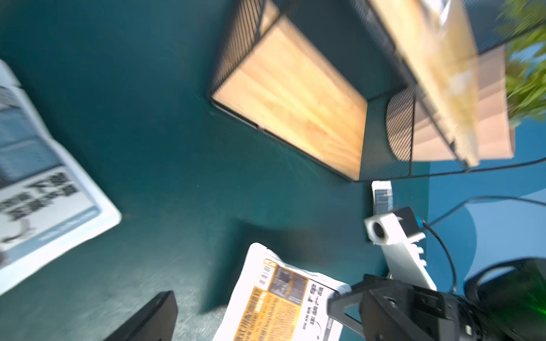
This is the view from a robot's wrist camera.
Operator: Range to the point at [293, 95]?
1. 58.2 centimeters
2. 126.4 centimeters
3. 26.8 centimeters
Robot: 3.
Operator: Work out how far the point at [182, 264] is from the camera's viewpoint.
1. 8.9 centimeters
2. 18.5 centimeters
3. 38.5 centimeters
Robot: 2.
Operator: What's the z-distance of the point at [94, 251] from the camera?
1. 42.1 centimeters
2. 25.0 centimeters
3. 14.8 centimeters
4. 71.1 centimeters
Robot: 3.
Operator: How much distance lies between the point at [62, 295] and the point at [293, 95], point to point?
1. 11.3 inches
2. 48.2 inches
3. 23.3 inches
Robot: 1.
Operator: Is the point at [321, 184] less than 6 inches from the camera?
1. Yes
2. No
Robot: 2.
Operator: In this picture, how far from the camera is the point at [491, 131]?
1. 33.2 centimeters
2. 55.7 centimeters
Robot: 1.
